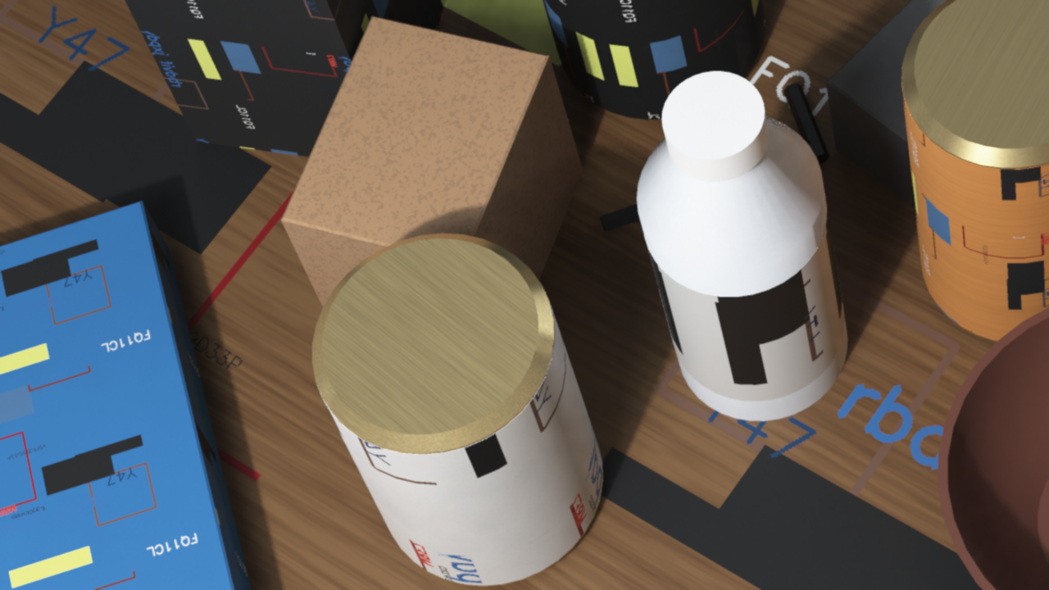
**What is the distance between the camera and the point at [661, 61]? Give it in cm.**
101.9 cm.

**Where along the depth axis is the box at [434, 152], counting from the camera? Give it in cm.**
97.5 cm.

**how far is it the box at [434, 152] to the bottle at [742, 252]
Give it in cm.**
12.3 cm.

**Determine the distance from the point at [563, 308] to the can at [460, 407]. Give it in cm.**
14.3 cm.

**Is it more than 37 cm from the camera to the bottle at [742, 252]? (yes/no)**
Yes.

**hey which is further back, the point at [563, 308] or the can at [460, 407]**
The point at [563, 308].

**What distance separates the point at [320, 538] from the camera? Give it in cm.**
100.1 cm.

**What's the z-distance of the point at [787, 234] from the camera? Give it in cm.**
90.4 cm.

